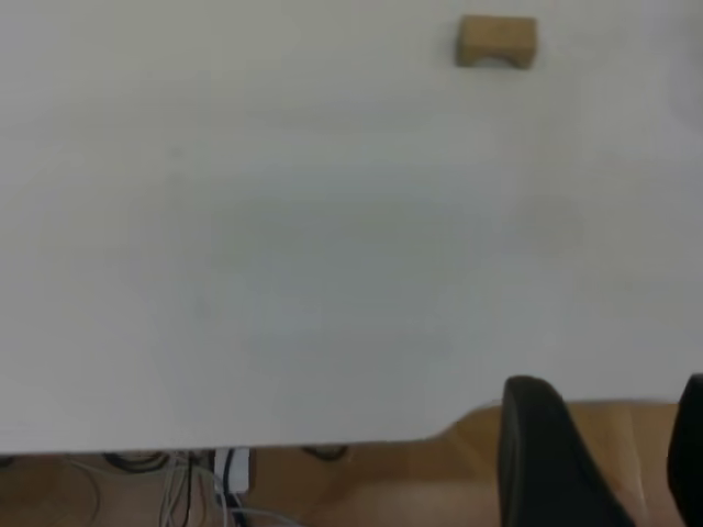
pixel (44, 38) camera distance = 59.0cm
Euclidean distance pixel (521, 477) to pixel (353, 344) = 40.7cm
pixel (44, 38) → pixel (110, 264) length = 22.4cm
pixel (110, 264) or pixel (521, 477) nearer camera = pixel (521, 477)
